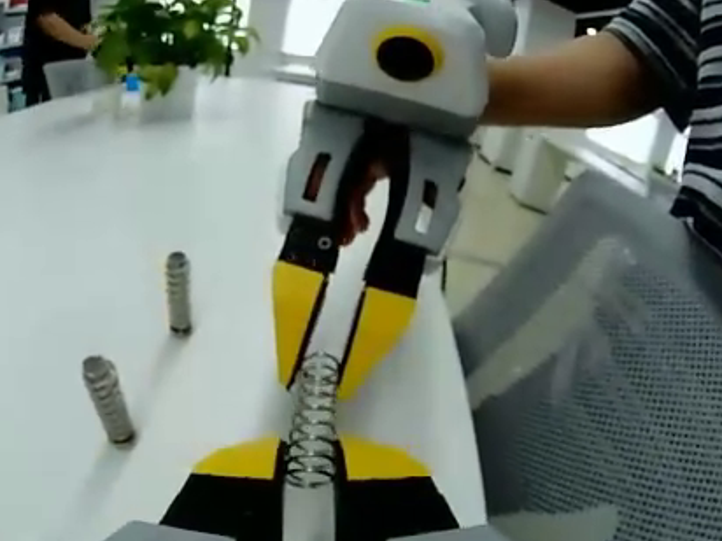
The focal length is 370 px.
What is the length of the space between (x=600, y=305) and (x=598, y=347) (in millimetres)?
29

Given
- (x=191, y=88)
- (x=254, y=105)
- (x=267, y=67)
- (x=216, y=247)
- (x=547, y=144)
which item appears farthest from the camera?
(x=267, y=67)

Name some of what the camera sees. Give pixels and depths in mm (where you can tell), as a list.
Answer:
- spring (312, 419): 121 mm
- grey mesh chair (638, 408)
- potted plant (176, 34): 593 mm

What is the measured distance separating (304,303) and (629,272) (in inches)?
8.59

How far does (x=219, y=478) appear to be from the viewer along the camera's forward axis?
77 millimetres

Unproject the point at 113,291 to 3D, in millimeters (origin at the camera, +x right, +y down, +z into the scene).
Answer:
(-182, 16, 231)

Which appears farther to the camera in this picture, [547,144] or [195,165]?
[547,144]

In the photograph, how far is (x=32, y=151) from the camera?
1.453ft

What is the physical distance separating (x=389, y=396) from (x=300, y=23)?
501.5cm

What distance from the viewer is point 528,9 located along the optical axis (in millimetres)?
3478

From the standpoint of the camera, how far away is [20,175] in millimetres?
357

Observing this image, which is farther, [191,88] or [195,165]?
[191,88]

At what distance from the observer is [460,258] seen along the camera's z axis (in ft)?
7.111

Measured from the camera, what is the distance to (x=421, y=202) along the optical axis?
162mm

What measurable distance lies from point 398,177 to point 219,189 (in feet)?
1.020

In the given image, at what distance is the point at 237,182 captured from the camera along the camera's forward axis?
0.449 metres

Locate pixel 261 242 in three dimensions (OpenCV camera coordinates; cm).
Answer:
(-9.2, -2.6, 33.7)

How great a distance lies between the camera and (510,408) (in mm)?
255
